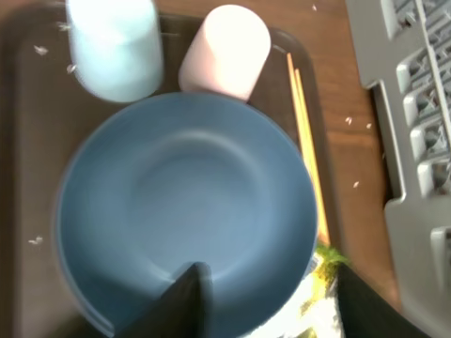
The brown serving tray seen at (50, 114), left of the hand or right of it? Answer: left
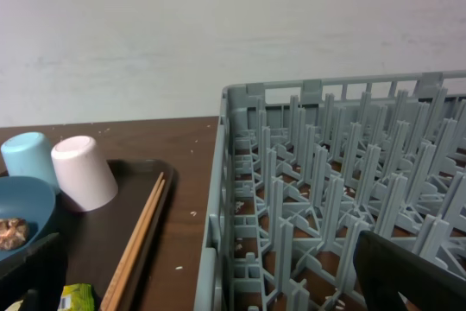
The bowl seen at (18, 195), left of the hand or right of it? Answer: left
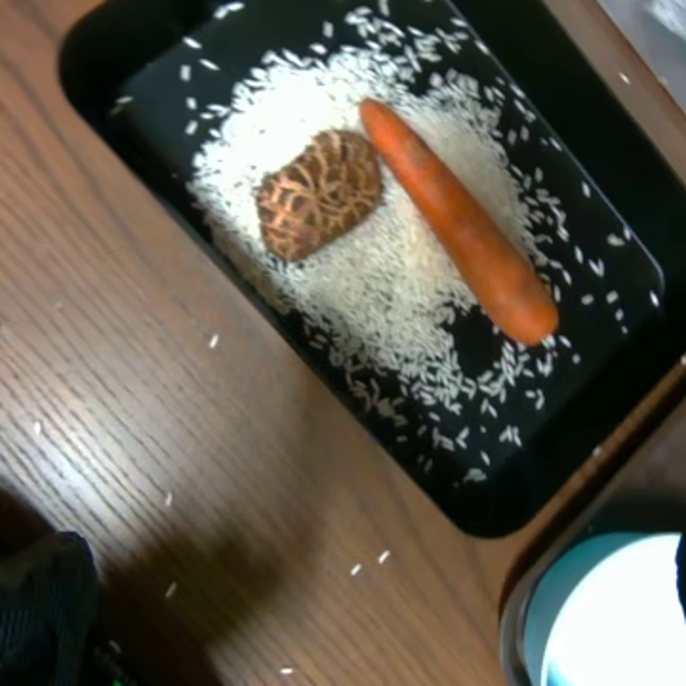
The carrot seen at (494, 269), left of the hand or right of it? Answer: right
